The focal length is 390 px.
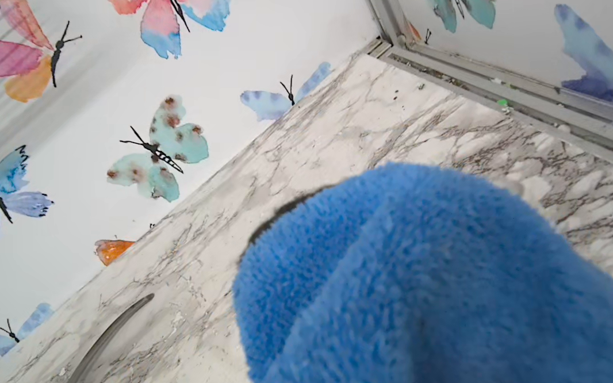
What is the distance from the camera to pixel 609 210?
0.213 meters

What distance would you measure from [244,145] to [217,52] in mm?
126

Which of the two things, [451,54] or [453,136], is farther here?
[451,54]

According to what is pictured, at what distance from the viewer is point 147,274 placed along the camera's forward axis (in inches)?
19.04

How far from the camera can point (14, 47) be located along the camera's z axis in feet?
1.600

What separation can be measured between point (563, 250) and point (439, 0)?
457 millimetres

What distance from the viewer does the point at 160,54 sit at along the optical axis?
1.744ft

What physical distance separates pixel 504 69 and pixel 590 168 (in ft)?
0.681

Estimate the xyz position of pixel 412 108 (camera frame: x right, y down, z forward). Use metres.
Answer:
(0.108, -0.076, 0.389)

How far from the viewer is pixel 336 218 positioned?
7.7 cm

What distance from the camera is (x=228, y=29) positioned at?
1.779ft

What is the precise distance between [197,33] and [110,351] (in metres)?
0.377

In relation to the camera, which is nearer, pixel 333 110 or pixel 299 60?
pixel 333 110

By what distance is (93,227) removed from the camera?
591 millimetres

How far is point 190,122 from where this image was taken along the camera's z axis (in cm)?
57.3

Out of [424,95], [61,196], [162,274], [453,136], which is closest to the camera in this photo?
[453,136]

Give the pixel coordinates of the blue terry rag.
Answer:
(452, 363)

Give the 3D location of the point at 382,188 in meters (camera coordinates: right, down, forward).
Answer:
(0.015, 0.000, 0.076)
